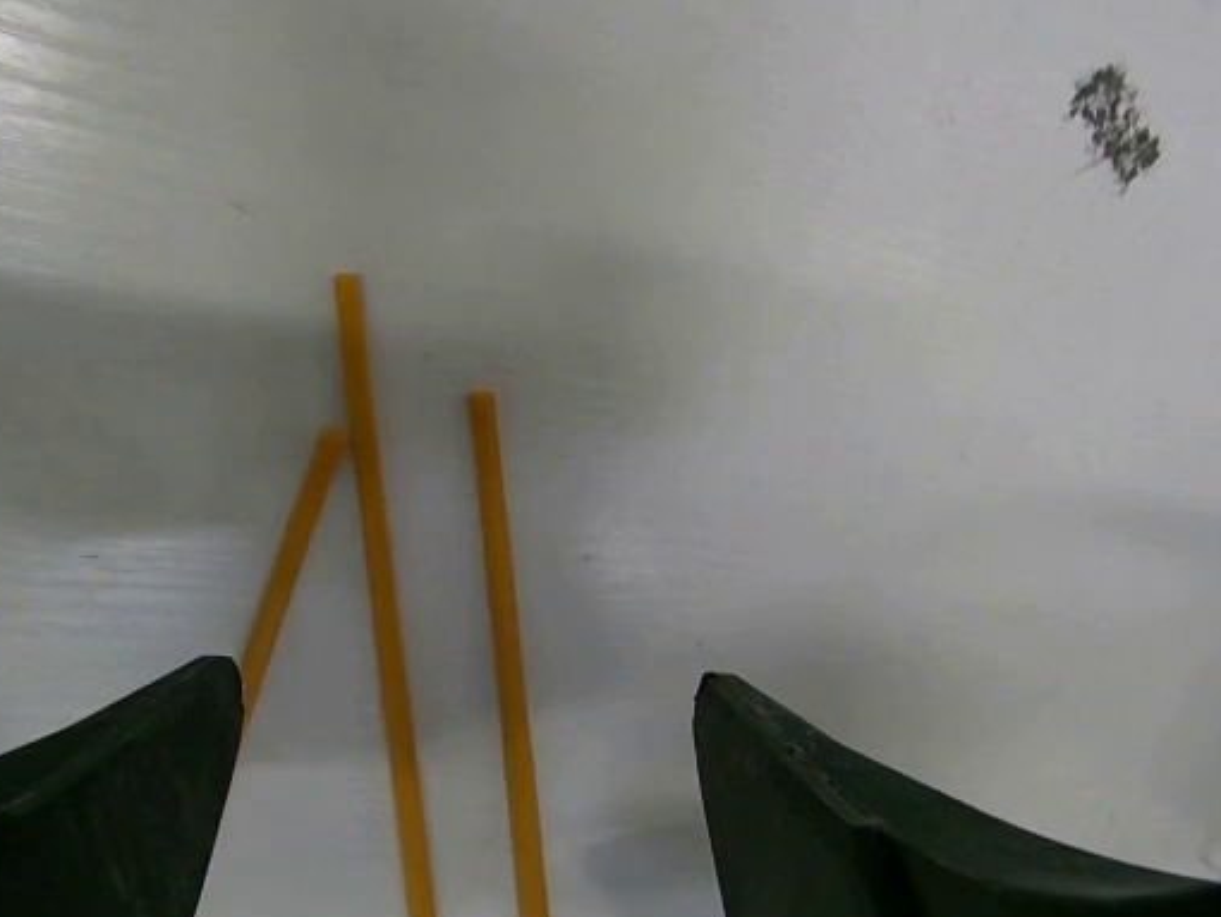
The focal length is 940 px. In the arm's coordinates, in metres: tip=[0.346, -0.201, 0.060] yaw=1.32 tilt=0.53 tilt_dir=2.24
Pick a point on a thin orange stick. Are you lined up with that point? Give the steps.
Thin orange stick: pixel (348, 283)
Spot straight below the gripper: (396, 564)
Gap right in the image: about -0.006 m
Gap up in the image: about 0.055 m
Image right, in the arm's axes = (cos(yaw), sin(yaw)) = (cos(1.32), sin(1.32)) = (0.248, 0.969)
Image up, in the arm's axes = (-sin(yaw), cos(yaw)) = (-0.969, 0.248)
Move = gap right * image right + gap up * image up = -0.006 * (0.248, 0.969) + 0.055 * (-0.969, 0.248) = (-0.055, 0.008) m
New position = tip + move = (0.346, -0.201) + (-0.055, 0.008) = (0.291, -0.193) m
Length of the move = sqrt((-0.055)^2 + 0.008^2) = 0.056 m
Lined up (within 0.02 m)? 0.056 >= 0.02, so no
